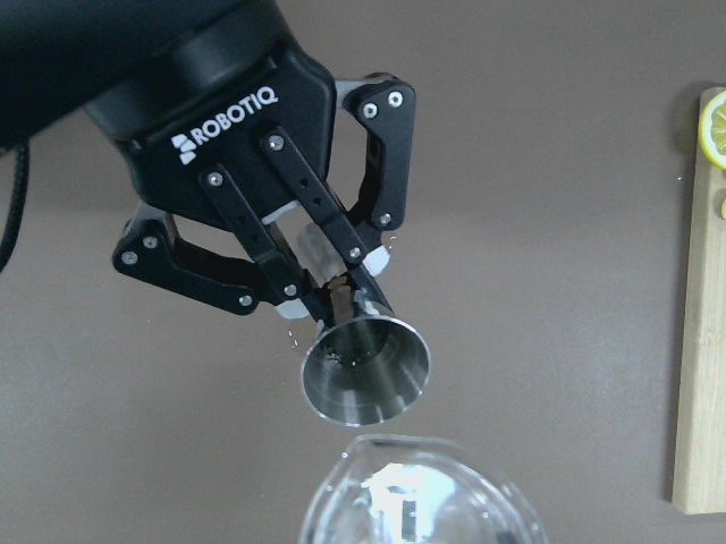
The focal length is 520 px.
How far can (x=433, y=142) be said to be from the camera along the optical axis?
0.379m

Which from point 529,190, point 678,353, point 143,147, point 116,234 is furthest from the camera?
point 678,353

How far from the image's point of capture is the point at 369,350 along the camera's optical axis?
0.696ft

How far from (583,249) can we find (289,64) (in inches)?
11.71

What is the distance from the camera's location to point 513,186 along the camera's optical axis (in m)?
0.389

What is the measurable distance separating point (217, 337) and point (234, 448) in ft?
0.278

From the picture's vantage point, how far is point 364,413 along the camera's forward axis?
0.200 metres

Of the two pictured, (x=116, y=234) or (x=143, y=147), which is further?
(x=116, y=234)

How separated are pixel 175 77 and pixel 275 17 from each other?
39 mm

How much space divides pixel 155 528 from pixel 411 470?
0.639 feet

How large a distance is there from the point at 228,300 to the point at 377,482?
0.805 ft

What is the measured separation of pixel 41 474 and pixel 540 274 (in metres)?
0.394

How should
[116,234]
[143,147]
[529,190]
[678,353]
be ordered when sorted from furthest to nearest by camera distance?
1. [678,353]
2. [529,190]
3. [116,234]
4. [143,147]

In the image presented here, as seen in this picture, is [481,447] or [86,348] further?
[481,447]

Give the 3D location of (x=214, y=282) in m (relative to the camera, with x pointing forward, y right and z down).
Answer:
(0.211, -0.060, 0.005)

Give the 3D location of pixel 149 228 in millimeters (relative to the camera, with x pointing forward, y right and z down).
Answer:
(197, -81, -16)

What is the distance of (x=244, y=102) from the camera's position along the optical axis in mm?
183

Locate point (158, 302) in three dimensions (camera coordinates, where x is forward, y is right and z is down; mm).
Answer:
(371, -146, 22)

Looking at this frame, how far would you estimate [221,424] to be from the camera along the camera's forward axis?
38.5cm

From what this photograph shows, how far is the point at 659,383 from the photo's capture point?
0.418 m

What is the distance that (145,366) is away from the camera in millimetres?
375

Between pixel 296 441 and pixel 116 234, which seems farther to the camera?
pixel 296 441

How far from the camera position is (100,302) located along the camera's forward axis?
367 millimetres
